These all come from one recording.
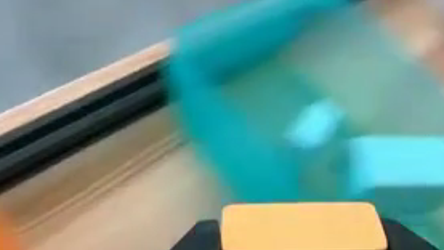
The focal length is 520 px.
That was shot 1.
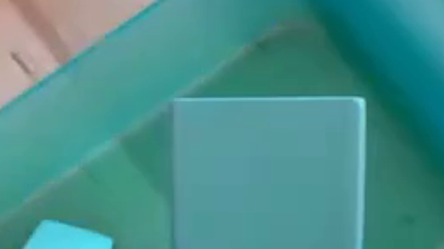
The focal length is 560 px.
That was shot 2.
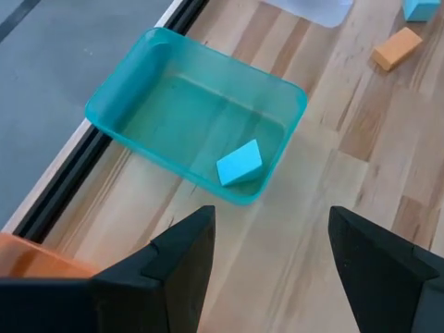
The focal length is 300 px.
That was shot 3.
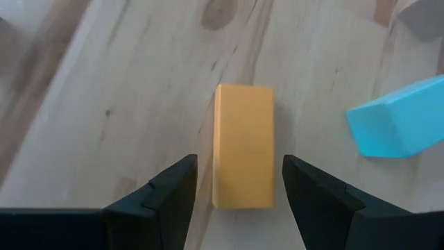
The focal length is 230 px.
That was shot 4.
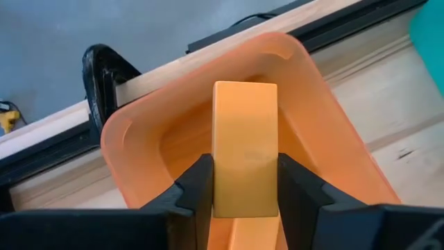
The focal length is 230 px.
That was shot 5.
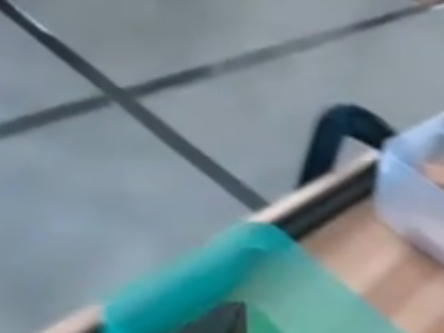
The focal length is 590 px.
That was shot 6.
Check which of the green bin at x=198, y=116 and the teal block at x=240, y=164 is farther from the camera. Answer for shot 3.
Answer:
the green bin
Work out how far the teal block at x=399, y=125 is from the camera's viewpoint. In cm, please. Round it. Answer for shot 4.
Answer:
about 11 centimetres
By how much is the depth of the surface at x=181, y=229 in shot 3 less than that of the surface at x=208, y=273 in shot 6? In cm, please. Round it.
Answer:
29 centimetres
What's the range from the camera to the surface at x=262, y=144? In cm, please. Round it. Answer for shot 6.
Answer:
about 205 centimetres
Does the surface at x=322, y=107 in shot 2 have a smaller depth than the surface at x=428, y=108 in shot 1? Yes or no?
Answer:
yes
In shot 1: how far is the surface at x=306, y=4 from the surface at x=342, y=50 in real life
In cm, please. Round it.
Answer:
about 4 centimetres
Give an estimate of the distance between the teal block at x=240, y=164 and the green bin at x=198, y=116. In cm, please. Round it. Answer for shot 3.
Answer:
about 9 centimetres
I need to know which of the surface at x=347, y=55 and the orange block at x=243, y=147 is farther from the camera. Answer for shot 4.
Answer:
the surface at x=347, y=55
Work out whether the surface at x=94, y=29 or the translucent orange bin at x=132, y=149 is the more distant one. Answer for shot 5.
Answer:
the surface at x=94, y=29
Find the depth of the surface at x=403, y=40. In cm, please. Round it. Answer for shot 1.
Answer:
about 41 centimetres
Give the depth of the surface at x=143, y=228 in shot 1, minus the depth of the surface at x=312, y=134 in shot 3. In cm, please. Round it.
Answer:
-6 centimetres
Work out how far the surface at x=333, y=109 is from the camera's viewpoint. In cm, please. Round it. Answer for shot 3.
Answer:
about 35 centimetres
